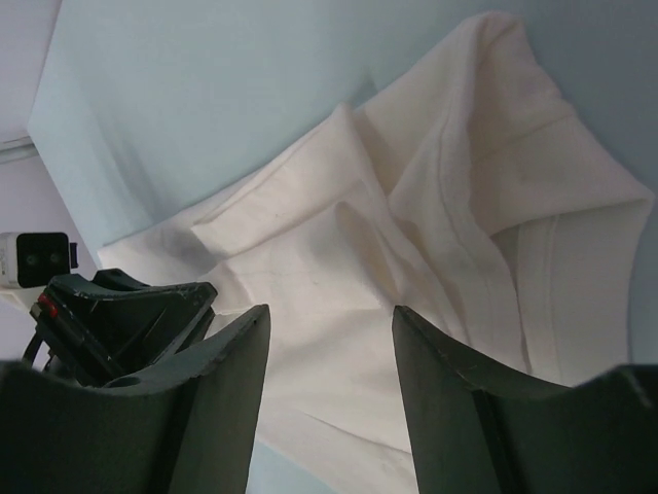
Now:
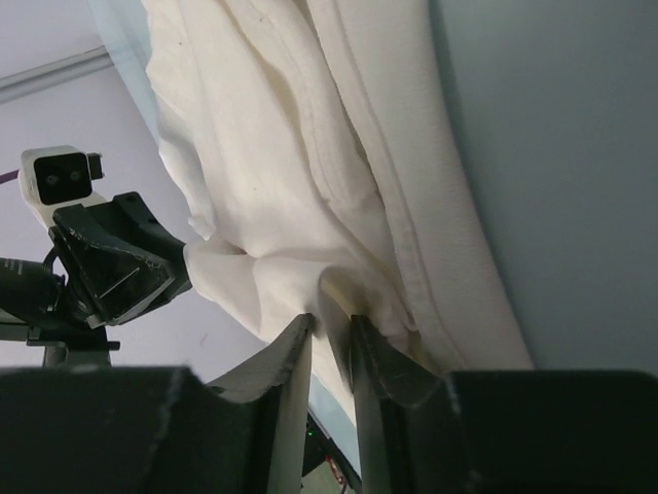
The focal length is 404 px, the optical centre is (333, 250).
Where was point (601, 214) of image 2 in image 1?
out of view
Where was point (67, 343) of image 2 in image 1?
out of view
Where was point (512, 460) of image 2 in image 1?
on the gripper
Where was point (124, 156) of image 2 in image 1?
hidden
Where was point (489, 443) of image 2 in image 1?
on the gripper
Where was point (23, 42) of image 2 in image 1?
out of view
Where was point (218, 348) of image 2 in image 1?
hidden
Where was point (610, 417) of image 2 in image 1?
on the gripper
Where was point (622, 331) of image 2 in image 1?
out of view
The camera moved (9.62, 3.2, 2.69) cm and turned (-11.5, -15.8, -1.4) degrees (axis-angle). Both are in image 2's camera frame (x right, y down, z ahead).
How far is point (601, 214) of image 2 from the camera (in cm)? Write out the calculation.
Match in image 1: out of view, so can't triangulate
Depth by eye ~ 5.3 cm
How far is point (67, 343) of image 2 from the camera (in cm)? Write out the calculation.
Match in image 1: out of view, so can't triangulate
Depth by eye ~ 38.1 cm
